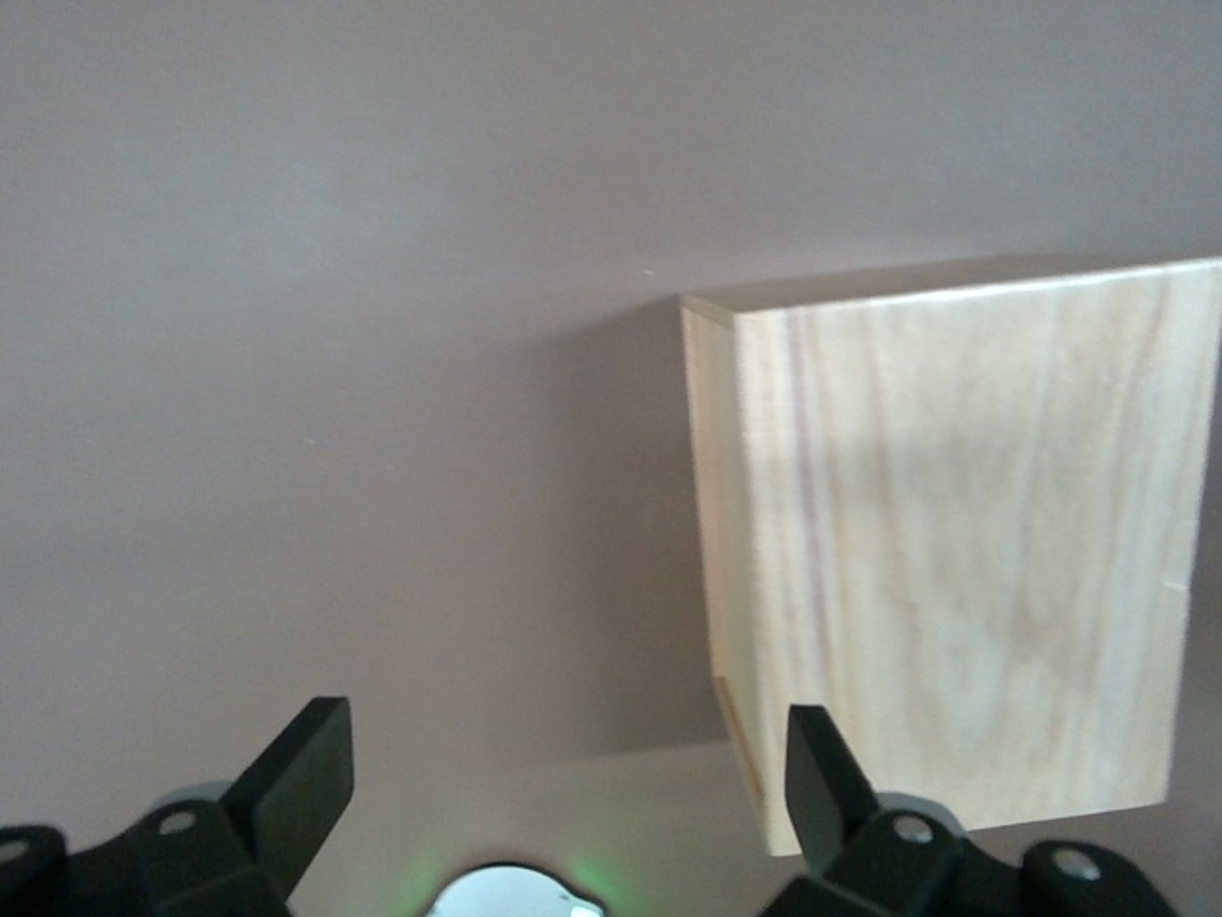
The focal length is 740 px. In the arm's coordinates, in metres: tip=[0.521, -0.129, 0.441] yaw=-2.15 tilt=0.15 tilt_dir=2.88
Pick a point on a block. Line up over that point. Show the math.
Block: at (951, 453)
Going straight down, the gripper lands at: (576, 417)
Gap right in the picture ≈ 0.204 m
Gap up in the picture ≈ 0.009 m (as if seen from straight overhead; perspective puts the point's pixel below the landing spot)
Picture right, in the arm's axes = (cos(yaw), sin(yaw)) = (cos(-2.15), sin(-2.15)) = (-0.547, -0.837)
Picture up, in the arm's axes = (-sin(yaw), cos(yaw)) = (0.837, -0.547)
Move = gap right · picture right + gap up · picture up = 0.204 · (-0.547, -0.837) + 0.009 · (0.837, -0.547) = (-0.104, -0.176) m
New position = tip + move = (0.521, -0.129) + (-0.104, -0.176) = (0.417, -0.305) m
Length of the move = √((-0.104)² + (-0.176)²) = 0.204 m
Lined up before moving (within 0.02 m)? 0.204 ≥ 0.02, so no
